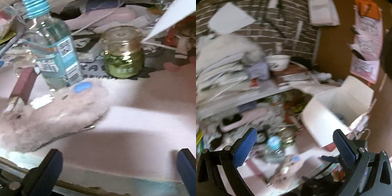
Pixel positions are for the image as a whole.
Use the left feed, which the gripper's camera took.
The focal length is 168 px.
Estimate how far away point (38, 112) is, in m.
0.126
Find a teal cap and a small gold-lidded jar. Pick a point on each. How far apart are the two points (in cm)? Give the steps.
Teal cap: at (36, 5), depth ≈ 10.5 cm
Small gold-lidded jar: at (124, 54), depth ≈ 16.9 cm
Offset across the image ≈ 7.6 cm
Depth offset = 16.9 - 10.5 = 6.4 cm
Straight-line distance = √(offset across the image² + depth offset²) = √(7.6² + 6.4²) = 9.9 cm
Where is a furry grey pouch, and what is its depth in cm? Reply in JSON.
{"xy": [55, 122], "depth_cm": 12.5}
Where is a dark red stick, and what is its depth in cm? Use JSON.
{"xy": [24, 86], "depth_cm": 18.0}
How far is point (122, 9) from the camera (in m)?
0.281
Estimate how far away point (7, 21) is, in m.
0.290
